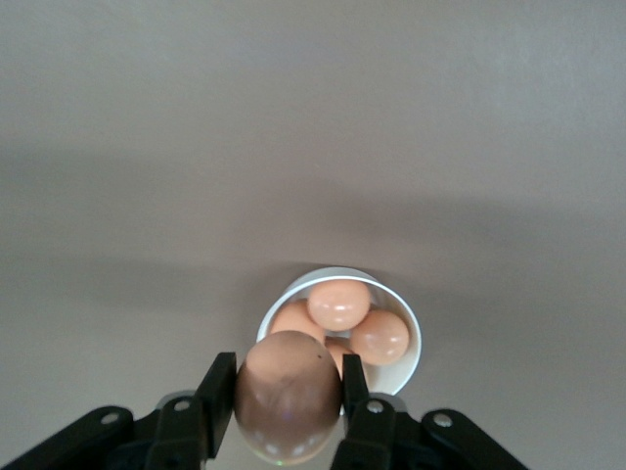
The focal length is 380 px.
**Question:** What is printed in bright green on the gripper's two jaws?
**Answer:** Nothing; the jaws are plain black.

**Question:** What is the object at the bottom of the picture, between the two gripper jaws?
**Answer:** A brown egg

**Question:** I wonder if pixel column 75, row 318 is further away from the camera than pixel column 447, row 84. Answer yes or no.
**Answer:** yes

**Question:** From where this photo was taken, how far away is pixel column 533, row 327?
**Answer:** approx. 32 cm

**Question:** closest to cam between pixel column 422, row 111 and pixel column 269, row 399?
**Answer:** pixel column 269, row 399

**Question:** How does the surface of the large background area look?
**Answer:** It is a plain, smooth-looking grey surface with soft, blurry shadows across it.

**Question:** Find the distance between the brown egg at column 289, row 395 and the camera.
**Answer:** approx. 14 cm

